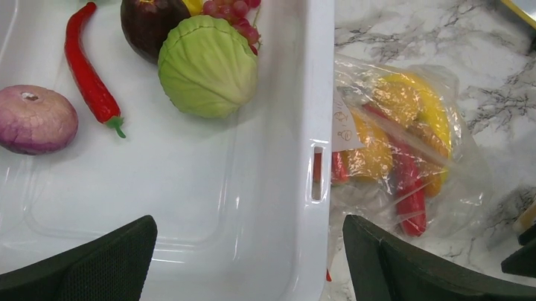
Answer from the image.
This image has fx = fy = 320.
The arm sets a ruler down so it separates the green cabbage from the onion. Which side of the ruler is the onion on in the image, left or right?
(A) right
(B) left
Answer: B
Suppose the onion was the goal and the gripper had been traveling to the right as the camera sees it. Has it overshot or stopped short?
(A) stopped short
(B) overshot
Answer: B
Would a rule saying the gripper must be to the left of the green cabbage, in the camera's view, be satisfied?
(A) no
(B) yes
Answer: A
